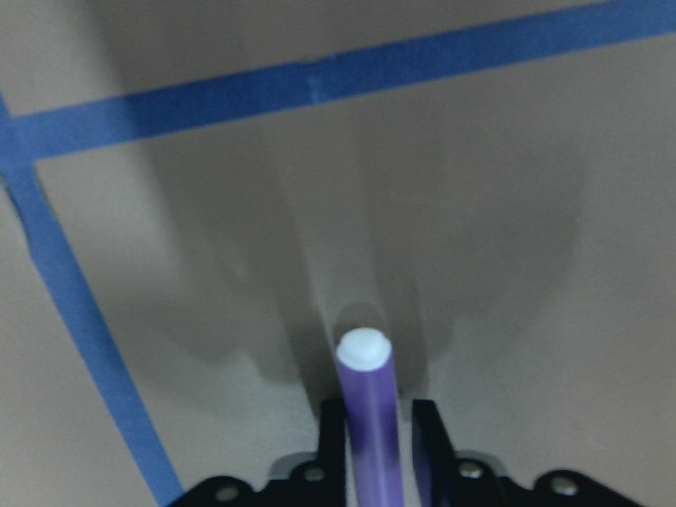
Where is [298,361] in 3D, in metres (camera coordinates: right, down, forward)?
(-0.013, 0.032, 0.146)

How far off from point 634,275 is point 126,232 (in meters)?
0.15

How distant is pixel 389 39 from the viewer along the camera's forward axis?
11.1 centimetres

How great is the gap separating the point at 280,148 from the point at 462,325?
76mm

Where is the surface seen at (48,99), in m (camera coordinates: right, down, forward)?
(-0.064, -0.034, 0.107)

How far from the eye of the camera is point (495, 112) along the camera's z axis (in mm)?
122

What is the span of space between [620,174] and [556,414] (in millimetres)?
86

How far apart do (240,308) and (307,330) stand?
0.067ft

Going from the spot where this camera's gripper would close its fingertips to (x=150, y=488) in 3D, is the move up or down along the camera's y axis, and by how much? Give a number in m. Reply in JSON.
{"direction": "down", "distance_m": 0.018}

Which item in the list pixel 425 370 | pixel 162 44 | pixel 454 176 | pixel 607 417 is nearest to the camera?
pixel 162 44

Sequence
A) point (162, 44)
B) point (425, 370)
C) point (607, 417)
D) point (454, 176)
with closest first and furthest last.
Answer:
point (162, 44)
point (454, 176)
point (425, 370)
point (607, 417)

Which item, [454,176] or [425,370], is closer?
[454,176]

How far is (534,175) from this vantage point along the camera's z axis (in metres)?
0.13

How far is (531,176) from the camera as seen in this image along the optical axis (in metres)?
0.13

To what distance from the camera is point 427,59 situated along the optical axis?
11.4cm

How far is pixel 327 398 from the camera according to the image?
6.05 inches

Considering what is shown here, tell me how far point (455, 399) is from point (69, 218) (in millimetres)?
126

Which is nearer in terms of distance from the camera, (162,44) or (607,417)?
(162,44)

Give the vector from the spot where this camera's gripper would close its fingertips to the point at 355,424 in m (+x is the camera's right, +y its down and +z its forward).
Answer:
(-0.008, -0.007, -0.013)

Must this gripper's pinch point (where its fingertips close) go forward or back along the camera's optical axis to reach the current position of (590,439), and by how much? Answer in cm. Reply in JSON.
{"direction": "forward", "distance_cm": 2.0}

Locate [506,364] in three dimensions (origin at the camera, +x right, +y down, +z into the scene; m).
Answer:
(0.053, 0.035, 0.158)

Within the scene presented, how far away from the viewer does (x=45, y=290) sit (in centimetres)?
12.5

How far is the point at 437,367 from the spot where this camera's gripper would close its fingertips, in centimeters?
2.9

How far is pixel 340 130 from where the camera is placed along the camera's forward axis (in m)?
0.12

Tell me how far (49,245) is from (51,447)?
0.221 feet

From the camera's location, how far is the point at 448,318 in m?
0.15

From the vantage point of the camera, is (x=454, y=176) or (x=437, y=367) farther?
(x=437, y=367)
